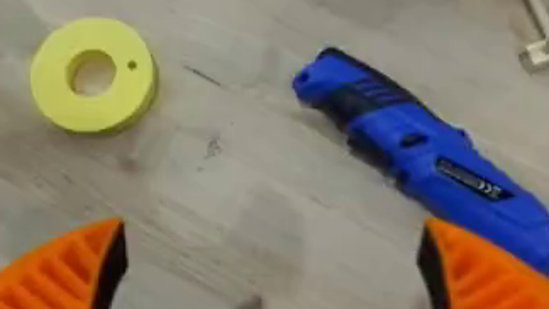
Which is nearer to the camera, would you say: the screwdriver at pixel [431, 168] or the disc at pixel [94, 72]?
screwdriver
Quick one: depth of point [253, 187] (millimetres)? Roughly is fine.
433
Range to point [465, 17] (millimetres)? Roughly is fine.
470
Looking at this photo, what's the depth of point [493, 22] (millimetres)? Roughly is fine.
468
